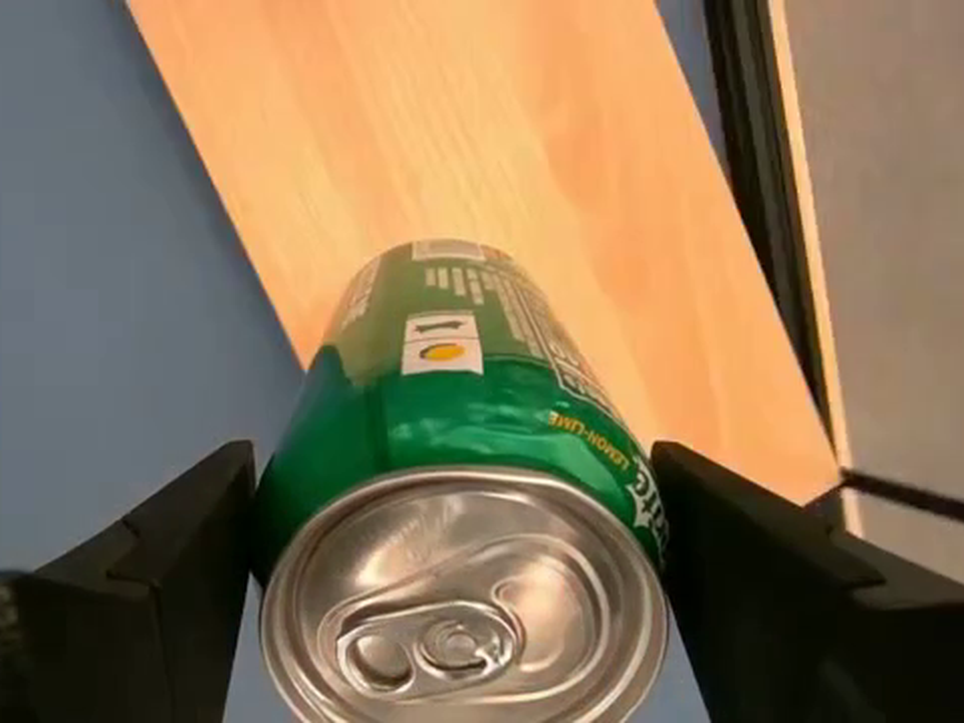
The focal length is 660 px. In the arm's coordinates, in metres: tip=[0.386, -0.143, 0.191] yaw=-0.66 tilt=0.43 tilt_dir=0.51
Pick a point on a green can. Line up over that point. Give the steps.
Green can: at (458, 513)
Spot straight below the gripper: (459, 475)
Offset right in the picture: about -0.009 m
Offset up in the picture: about 0.000 m
Picture right, in the arm's axes = (cos(yaw), sin(yaw)) = (cos(-0.66), sin(-0.66)) = (0.790, -0.613)
Picture up, in the arm's axes = (-sin(yaw), cos(yaw)) = (0.613, 0.790)
Move = offset right * picture right + offset up * picture up = -0.009 * (0.790, -0.613) + 0.000 * (0.613, 0.790) = (-0.007, 0.006) m
Goal = tip + move = (0.386, -0.143) + (-0.007, 0.006) = (0.379, -0.137) m
Length of the move = sqrt((-0.007)^2 + 0.006^2) = 0.009 m
Lined up before moving (within 0.02 m)? 0.009 < 0.02, so yes
